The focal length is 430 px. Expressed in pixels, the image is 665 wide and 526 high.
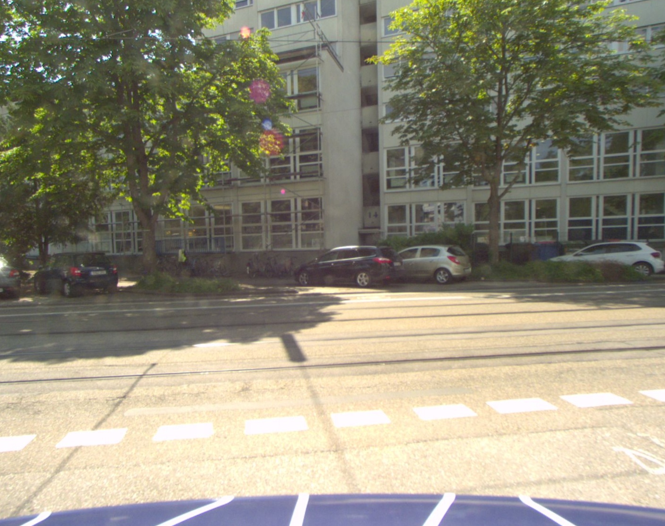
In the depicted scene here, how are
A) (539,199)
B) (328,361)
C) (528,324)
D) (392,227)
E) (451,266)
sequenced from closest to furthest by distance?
(328,361), (528,324), (451,266), (539,199), (392,227)

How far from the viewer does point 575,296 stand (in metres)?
12.8

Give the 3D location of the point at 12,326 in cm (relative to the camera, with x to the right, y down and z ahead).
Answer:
(-706, 140, 894)

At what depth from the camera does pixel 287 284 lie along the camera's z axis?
18780 mm

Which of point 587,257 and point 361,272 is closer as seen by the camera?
point 361,272

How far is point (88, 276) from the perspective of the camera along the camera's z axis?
13.0 metres

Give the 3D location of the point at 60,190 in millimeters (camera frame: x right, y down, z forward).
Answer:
(-10095, -2654, 15332)

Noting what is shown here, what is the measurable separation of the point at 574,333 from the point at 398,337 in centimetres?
292

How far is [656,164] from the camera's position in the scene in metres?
26.9

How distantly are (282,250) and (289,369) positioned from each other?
62.0 ft

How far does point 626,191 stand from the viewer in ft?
88.4

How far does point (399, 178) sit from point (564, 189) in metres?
10.00

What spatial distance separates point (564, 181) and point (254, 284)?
20.7 metres

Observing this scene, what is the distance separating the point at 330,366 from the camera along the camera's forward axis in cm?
559

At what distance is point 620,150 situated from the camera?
30875mm

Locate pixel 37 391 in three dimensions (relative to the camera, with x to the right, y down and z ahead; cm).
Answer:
(-338, 146, 463)

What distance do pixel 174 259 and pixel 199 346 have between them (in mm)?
16716

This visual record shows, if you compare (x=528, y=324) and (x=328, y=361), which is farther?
(x=528, y=324)

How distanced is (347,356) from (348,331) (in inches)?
69.4

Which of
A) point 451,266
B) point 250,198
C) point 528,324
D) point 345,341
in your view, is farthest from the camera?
point 250,198

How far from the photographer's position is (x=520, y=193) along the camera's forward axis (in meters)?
28.6

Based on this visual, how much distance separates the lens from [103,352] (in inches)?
252

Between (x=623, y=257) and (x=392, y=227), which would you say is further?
(x=392, y=227)
